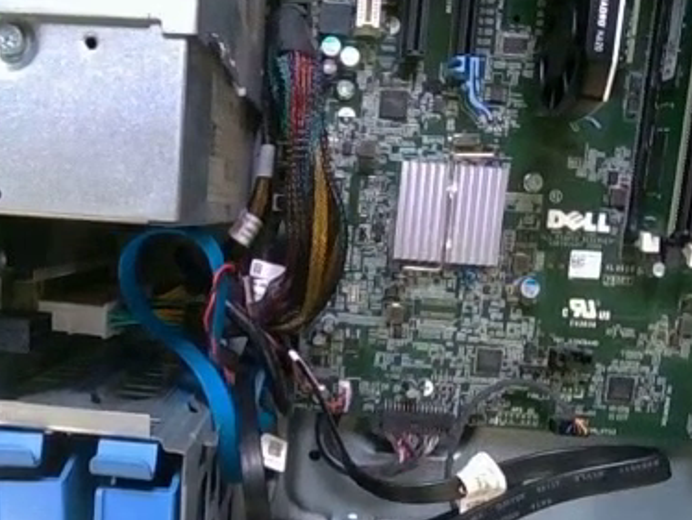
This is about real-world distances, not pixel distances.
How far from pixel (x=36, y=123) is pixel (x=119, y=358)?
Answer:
10.4 cm.
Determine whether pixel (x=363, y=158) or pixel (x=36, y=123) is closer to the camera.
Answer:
Pixel (x=36, y=123).
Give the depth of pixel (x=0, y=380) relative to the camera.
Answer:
21.4 cm.
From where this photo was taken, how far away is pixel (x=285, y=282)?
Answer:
25.9 cm.
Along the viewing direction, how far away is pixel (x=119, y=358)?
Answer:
25.0 cm.
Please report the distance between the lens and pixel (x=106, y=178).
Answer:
17.2 cm.
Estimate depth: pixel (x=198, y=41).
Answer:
17.6 cm.
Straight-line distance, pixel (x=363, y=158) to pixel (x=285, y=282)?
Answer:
8.0 cm.
